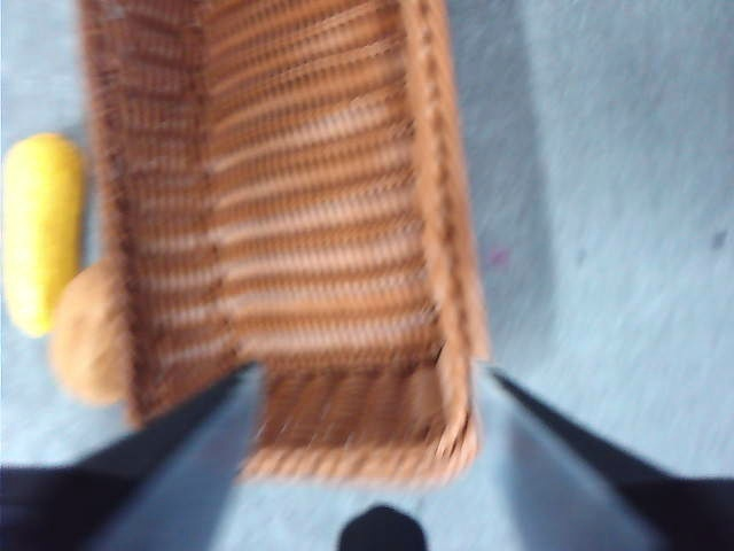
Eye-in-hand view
**Question:** What distance separates pixel (435, 464) from the camera?
**Answer:** 8.3 cm

**Question:** What distance separates pixel (656, 366) from the camera?
**Answer:** 23.1 cm

**Question:** What distance separates pixel (677, 410) from the camera?
**Answer:** 22.9 cm

**Question:** What distance separates pixel (63, 21) from the camera?
**Answer:** 36.4 cm

